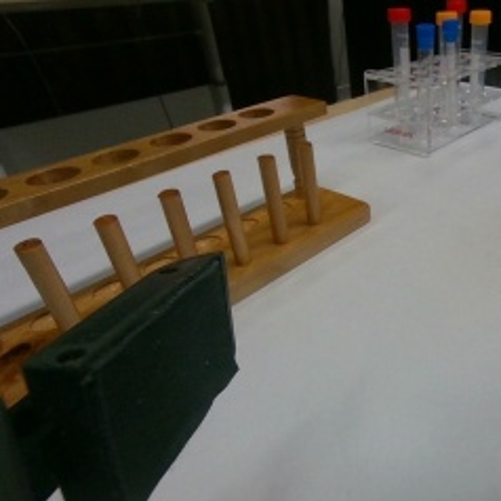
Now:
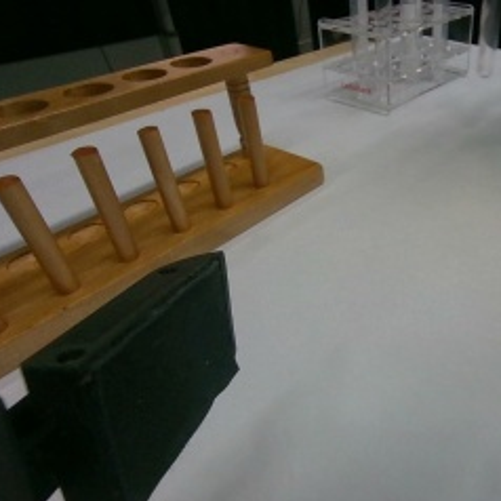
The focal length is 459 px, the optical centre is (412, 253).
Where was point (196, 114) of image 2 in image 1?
[261, 159]
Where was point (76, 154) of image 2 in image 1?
[162, 196]
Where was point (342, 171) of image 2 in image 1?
[387, 210]
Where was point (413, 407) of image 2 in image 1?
[460, 431]
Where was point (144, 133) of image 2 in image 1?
[217, 177]
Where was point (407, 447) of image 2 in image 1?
[455, 469]
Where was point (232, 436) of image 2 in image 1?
[292, 453]
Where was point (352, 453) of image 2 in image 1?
[403, 473]
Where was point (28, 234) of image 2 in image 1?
[118, 265]
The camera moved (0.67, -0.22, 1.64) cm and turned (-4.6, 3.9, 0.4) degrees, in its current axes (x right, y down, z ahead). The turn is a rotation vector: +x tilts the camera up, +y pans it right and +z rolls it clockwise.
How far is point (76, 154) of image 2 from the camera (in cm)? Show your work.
Match in image 1: (162, 196)
Lens distortion: small
Corrected for the turn = (162, 196) rotated by (4.6, -3.9, -0.4) degrees = (116, 157)
Parallax in x = 116 - 76 = 40 px
Pixels from centre = 116 - 412 = -296 px
Depth = (focal length * move right - pixels from centre * move ahead) / parallax = (459 * 0.67 - (-296) * 1.64) / 40 = (307.53 - (-485.44)) / 40 = 792.97 / 40 = 19.8 cm
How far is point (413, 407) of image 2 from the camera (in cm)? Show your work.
Match in image 1: (460, 431)
Lens distortion: small
Corrected for the turn = (460, 431) rotated by (4.6, -3.9, -0.4) degrees = (429, 389)
Parallax in y = 389 - 407 = -18 px
Pixels from centre = 389 - 253 = 136 px
Depth = (focal length * move down - pixels from centre * move ahead) / parallax = (459 * (-0.22) - 136 * 1.64) / (-18) = (-100.98 - 223.04) / (-18) = -324.02 / (-18) = 18.0 cm
